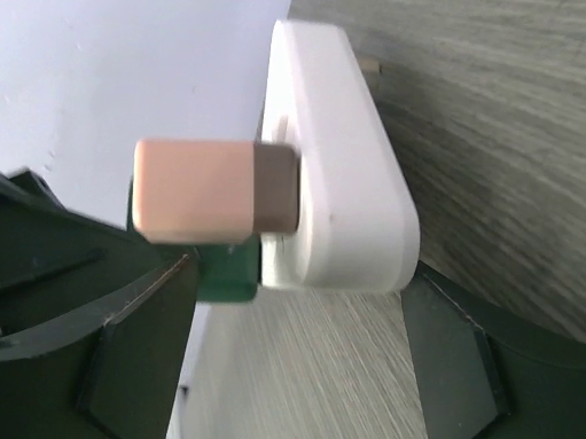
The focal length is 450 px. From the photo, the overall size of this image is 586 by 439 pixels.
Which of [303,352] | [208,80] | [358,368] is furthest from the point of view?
[208,80]

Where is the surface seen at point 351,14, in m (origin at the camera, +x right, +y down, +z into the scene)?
(0.032, -0.111, 0.239)

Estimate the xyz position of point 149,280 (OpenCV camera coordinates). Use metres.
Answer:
(-0.037, 0.016, 0.117)

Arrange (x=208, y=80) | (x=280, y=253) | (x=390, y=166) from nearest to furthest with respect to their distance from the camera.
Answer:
(x=390, y=166) → (x=280, y=253) → (x=208, y=80)

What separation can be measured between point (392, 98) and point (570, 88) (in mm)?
86

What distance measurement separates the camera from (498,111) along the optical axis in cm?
13.3

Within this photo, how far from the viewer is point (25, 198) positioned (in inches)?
6.86

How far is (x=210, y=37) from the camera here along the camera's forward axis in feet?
1.288

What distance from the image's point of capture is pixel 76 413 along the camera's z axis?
0.073m

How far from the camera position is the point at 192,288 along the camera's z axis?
14.3 cm

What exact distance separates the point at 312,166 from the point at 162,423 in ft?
0.253

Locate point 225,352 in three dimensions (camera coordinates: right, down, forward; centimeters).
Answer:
(-5.9, 11.5, 39.3)

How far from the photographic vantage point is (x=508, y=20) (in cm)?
13.3

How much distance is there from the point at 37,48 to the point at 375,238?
0.372m

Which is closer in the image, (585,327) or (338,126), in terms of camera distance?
(585,327)

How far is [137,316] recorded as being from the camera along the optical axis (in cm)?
9.7

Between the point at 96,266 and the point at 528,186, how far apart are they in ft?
0.509

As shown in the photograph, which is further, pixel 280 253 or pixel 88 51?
pixel 88 51

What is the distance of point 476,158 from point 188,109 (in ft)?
1.087

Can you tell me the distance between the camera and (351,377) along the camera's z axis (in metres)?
0.194

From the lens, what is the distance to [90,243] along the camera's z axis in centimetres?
17.9

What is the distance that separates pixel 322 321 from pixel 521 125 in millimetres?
138

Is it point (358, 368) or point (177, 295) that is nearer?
point (177, 295)
